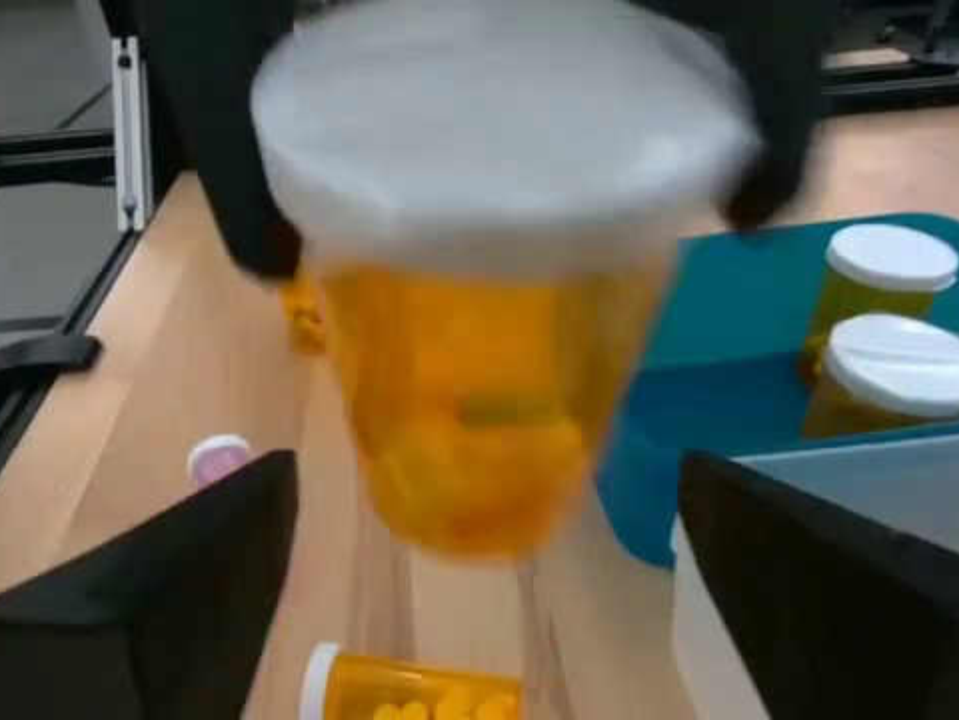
Operator: Imagine someone sliding the teal bin at 716,399 over to the white cap at 890,257. Right or left, in the image?
(1) left
(2) right
Robot: (2)
Operator: Down or up in the picture: which way must the teal bin at 716,399 go to end up at the white cap at 890,257?
(1) up
(2) down
Robot: (1)
